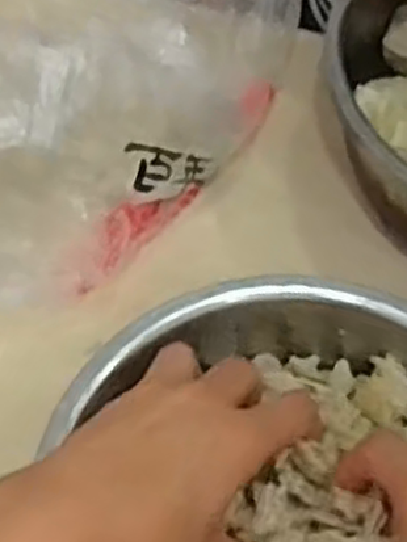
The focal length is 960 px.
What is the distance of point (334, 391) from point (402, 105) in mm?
200

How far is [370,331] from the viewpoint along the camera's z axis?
1.645ft

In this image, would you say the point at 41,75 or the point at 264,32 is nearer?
the point at 41,75

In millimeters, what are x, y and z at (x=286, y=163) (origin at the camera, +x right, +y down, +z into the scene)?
(57, -73, 653)

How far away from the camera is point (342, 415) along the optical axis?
46.8 centimetres

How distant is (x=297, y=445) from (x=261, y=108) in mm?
286

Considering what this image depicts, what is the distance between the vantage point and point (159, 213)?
60.9cm

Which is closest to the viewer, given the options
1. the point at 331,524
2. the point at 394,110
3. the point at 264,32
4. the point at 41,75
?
the point at 331,524

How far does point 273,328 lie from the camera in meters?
0.507

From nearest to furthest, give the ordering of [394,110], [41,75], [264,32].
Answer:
[41,75], [394,110], [264,32]

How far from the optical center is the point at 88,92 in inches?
20.81

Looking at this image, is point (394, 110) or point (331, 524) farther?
point (394, 110)

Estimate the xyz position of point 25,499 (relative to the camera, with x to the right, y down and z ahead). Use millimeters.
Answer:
(-64, 83, 347)

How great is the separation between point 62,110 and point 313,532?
25.8 cm

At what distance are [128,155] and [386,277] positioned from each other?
0.184m

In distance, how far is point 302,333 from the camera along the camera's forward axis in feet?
1.656

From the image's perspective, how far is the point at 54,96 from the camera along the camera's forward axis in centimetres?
51.8

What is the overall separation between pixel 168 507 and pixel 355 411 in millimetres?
146

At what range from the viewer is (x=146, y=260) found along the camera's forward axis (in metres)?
0.599

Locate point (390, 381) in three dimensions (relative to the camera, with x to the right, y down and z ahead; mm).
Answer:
(94, 56, 481)

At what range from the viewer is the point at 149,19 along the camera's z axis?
2.164 ft

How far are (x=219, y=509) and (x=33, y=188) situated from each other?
23.5cm
